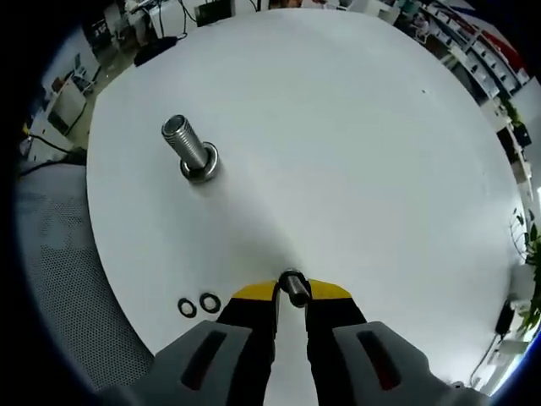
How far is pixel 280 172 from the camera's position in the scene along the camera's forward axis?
6.22 inches

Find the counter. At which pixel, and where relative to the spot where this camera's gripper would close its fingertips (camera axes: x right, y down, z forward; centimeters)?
(355, 152), offset (6.4, -10.8, 4.3)

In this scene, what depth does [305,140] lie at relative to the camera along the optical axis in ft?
0.553

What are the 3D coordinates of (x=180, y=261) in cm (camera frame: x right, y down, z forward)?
(-8.9, 5.1, 13.1)

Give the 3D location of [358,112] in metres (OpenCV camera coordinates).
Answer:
(0.094, -0.113, 0.187)

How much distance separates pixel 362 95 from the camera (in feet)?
0.648

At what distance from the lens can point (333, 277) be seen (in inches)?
5.44

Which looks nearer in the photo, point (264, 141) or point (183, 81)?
point (264, 141)

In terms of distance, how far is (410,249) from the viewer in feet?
0.490

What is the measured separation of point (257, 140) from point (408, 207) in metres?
0.174

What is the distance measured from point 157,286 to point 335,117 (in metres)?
0.254

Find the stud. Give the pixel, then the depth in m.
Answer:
(188, 145), 0.106 m

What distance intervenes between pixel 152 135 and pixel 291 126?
6.46 inches

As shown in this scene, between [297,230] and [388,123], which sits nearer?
[297,230]

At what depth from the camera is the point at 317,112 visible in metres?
0.180

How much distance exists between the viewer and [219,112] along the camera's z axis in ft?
0.563

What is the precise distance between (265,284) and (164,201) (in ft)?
0.401

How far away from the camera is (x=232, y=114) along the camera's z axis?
17.2 centimetres

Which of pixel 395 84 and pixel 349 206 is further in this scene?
pixel 395 84
